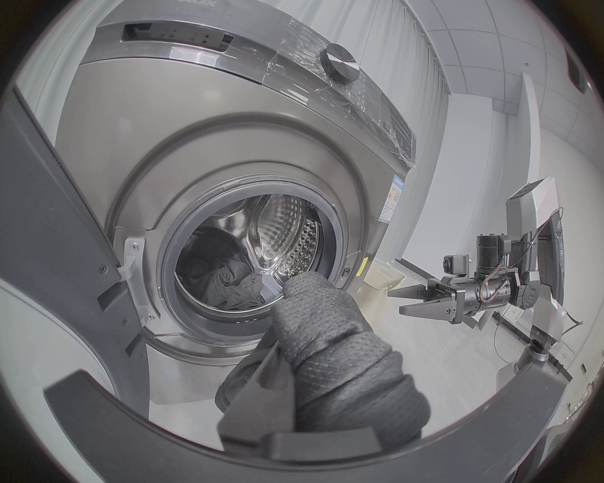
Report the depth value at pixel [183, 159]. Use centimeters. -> Roughly 12.7 cm from the viewpoint.
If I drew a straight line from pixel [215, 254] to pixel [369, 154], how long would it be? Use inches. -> The distance is about 18.3 in.
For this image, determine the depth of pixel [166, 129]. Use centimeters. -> About 10.2 cm from the camera.
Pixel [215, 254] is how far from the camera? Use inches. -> Roughly 17.9 in from the viewpoint.
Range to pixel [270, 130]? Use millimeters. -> Somewhere near 159 mm.
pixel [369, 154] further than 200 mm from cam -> yes
